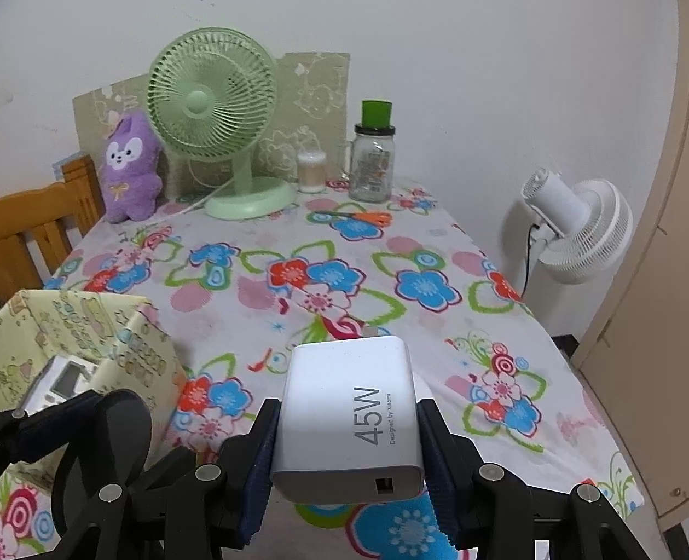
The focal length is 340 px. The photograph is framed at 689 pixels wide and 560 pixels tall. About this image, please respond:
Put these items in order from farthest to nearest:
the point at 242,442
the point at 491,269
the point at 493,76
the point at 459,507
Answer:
the point at 493,76
the point at 491,269
the point at 242,442
the point at 459,507

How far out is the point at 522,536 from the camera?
4.6cm

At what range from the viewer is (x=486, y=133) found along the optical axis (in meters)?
0.688

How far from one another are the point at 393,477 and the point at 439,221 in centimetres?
51.5

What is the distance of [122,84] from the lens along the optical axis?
1.619 ft

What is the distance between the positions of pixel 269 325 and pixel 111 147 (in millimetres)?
525

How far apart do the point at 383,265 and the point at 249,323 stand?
18.5 centimetres

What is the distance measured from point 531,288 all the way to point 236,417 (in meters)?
1.039

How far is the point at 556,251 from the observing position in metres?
0.674

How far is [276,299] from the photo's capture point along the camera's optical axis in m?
0.364

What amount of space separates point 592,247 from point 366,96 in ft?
1.841

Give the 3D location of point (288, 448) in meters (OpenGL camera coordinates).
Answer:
(-0.017, -0.049, -0.089)

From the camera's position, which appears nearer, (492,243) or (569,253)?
(569,253)

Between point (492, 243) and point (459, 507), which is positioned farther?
point (492, 243)

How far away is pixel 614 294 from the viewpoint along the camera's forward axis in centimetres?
97.9

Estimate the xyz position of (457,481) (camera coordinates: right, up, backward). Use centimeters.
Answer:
(2.7, -4.7, -6.7)

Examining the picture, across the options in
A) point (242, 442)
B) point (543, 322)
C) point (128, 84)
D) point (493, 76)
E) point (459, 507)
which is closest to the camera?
point (459, 507)

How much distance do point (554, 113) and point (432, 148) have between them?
0.358m

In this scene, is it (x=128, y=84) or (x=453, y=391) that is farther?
(x=128, y=84)

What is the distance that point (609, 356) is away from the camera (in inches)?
39.56

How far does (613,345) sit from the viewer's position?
98.4cm

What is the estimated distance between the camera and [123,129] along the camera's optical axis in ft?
1.697

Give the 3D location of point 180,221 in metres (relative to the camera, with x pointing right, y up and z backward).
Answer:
(-0.289, 0.111, -0.544)
